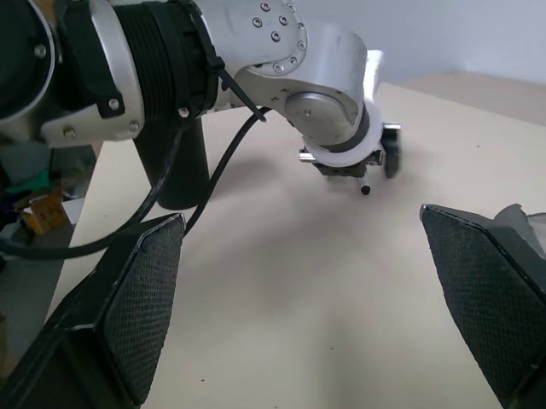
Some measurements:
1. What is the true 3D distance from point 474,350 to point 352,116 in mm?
roughly 175mm
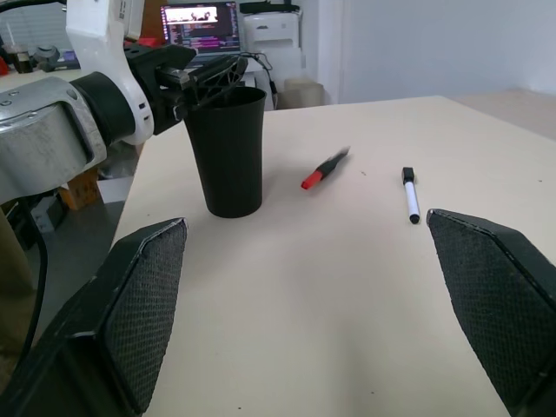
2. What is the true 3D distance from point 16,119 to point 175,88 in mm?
roughly 100mm
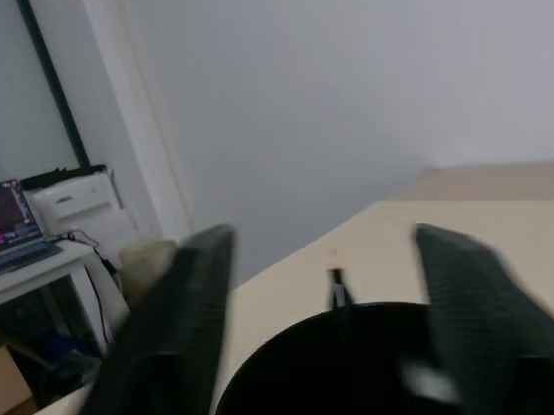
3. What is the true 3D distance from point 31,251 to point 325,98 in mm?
roughly 958mm
